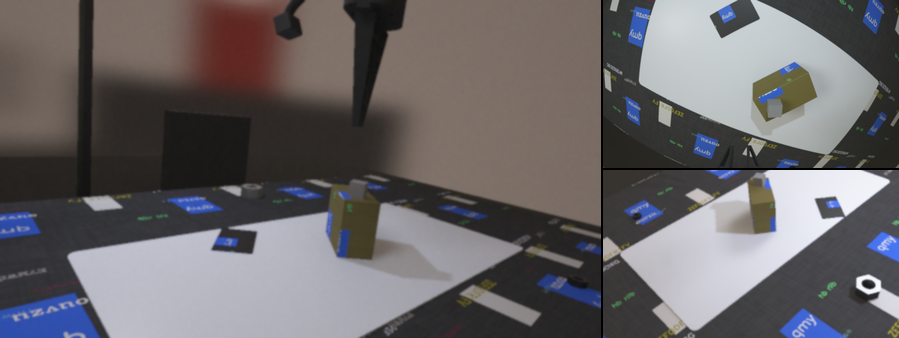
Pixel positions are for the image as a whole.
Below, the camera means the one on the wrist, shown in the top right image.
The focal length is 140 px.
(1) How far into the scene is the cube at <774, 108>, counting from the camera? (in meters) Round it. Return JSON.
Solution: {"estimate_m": 0.20}
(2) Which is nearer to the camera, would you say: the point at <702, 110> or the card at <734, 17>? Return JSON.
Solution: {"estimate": "card at <734, 17>"}
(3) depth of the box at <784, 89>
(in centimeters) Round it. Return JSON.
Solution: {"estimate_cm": 22}
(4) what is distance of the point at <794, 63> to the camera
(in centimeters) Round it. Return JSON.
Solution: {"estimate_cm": 27}
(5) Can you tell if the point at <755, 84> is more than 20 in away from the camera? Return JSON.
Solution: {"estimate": false}
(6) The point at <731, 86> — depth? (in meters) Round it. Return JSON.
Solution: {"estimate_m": 0.30}
